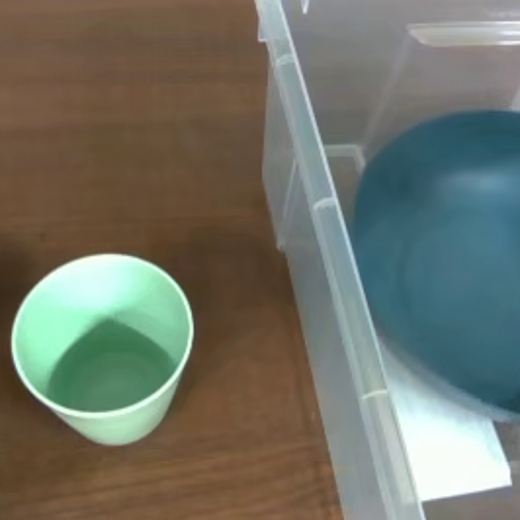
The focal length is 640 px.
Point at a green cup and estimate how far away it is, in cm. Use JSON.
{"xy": [102, 323], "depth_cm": 33.3}
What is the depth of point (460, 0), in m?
0.340
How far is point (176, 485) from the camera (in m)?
0.330
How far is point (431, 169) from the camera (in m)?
0.406
